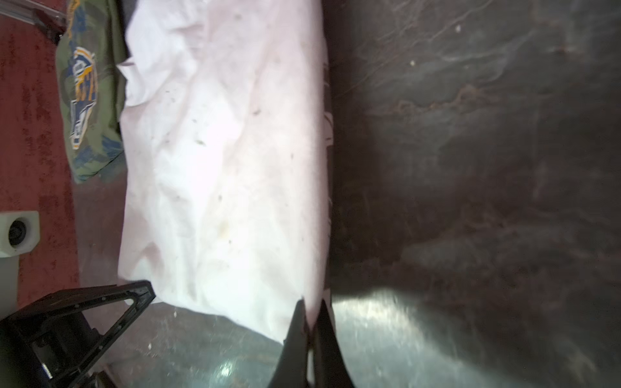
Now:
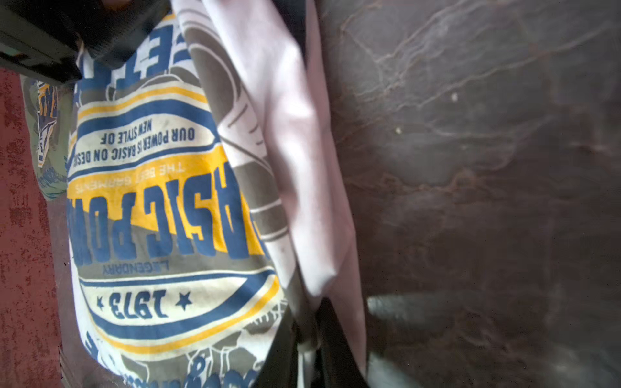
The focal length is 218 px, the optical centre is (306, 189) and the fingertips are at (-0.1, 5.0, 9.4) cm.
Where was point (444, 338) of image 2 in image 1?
[452, 229]
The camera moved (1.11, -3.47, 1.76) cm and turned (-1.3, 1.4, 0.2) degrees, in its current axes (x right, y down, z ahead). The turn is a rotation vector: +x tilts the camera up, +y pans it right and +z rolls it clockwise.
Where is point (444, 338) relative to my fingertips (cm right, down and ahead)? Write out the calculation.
In image 1: (452, 229)
Lens distortion: small
Without the rotation = (452, 229) rotated by (1.3, -1.4, -0.2) degrees = (444, 223)
Disparity in y = 223 − 338 = -115 px
Pixels from centre = 223 − 189 = 34 px
Depth = (focal length × move down − pixels from centre × move ahead) / disparity = (218 × (-3.47) − 34 × 1.76) / (-115) = (-756.46 − 59.84) / (-115) = -816.3 / (-115) = 7.1 cm
Right of the camera ≈ 4.5 cm
Down from the camera ≈ 4.6 cm
Offset = (right, down, depth) − fingertips = (4.5, 4.6, 7.1) − (-0.1, 5.0, 9.4) = (4.6, -0.4, -2.3) cm
Would the fingertips close on that exact spot? maybe
